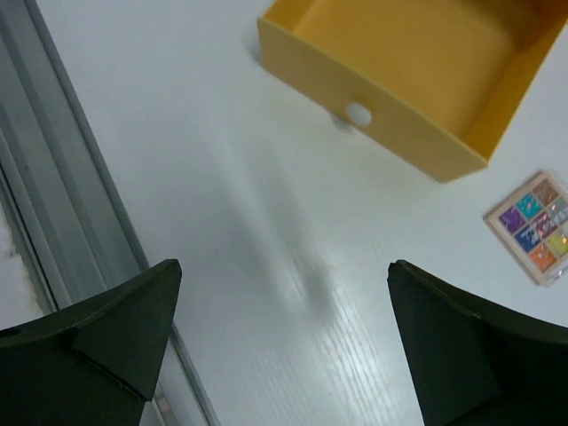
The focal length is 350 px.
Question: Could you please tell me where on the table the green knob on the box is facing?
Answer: The knob is white, not green; it faces the gripper.

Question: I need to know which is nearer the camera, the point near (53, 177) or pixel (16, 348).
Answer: Pixel (16, 348)

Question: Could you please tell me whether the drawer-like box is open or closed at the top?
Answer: Open at the top

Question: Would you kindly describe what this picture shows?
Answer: Two dark gripper fingers reach over a pale tabletop with a yellowish-orange box, a small palette of coloured squares, and a grey metal rail along the left side.

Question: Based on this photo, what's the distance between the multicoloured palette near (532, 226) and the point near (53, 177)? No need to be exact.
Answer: 15in

